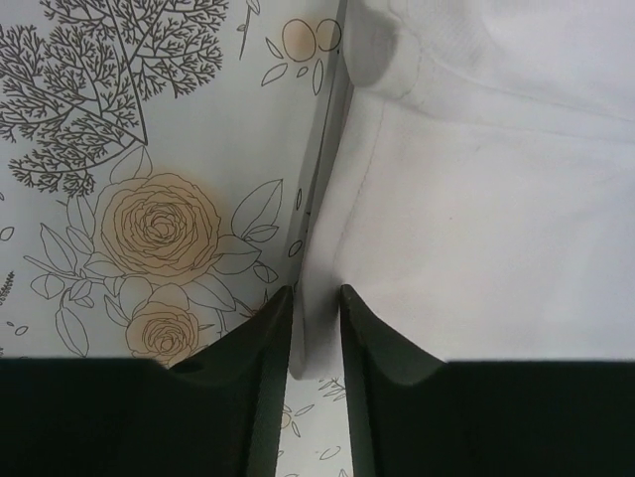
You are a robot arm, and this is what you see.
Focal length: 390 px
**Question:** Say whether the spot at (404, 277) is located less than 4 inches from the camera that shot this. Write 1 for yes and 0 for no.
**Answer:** 0

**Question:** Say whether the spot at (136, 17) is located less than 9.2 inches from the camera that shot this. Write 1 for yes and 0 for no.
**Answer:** 1

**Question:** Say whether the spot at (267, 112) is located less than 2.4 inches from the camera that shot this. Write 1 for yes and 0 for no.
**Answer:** 0

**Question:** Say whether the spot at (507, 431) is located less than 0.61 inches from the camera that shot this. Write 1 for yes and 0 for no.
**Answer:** 0

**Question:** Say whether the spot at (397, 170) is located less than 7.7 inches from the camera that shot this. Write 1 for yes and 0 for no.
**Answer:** 1

